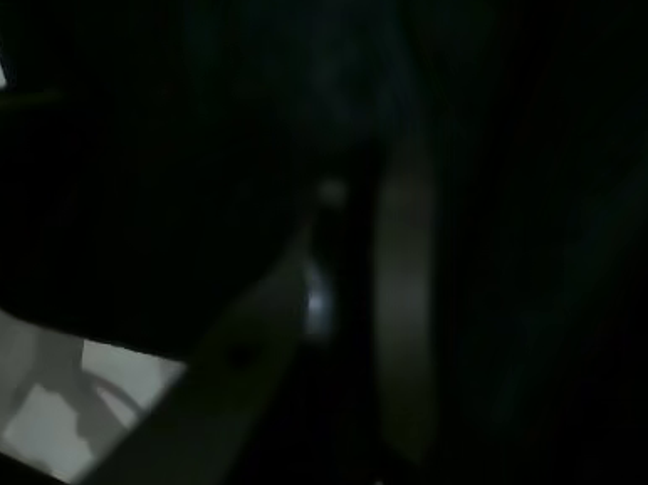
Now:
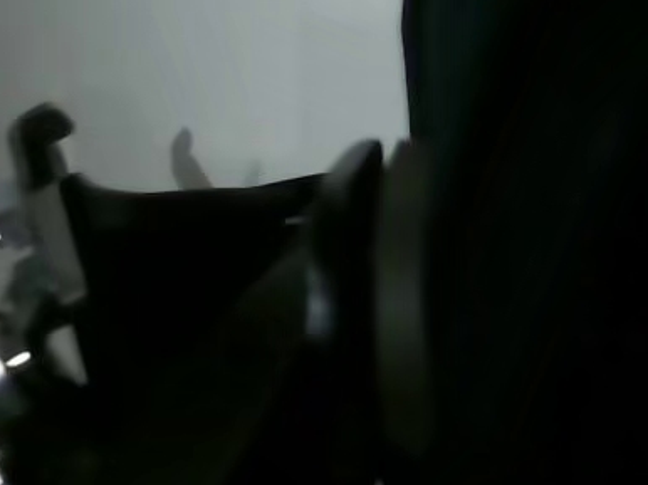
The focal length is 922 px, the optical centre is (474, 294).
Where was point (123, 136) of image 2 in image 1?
out of view
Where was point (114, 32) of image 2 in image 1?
out of view
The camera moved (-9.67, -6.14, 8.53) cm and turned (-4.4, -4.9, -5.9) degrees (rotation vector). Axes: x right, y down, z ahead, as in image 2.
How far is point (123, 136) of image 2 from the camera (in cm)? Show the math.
Match in image 1: out of view, so can't triangulate
Depth by eye ≈ 29.0 cm
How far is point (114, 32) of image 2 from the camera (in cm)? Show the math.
Match in image 1: out of view, so can't triangulate
Depth by eye ≈ 28.2 cm
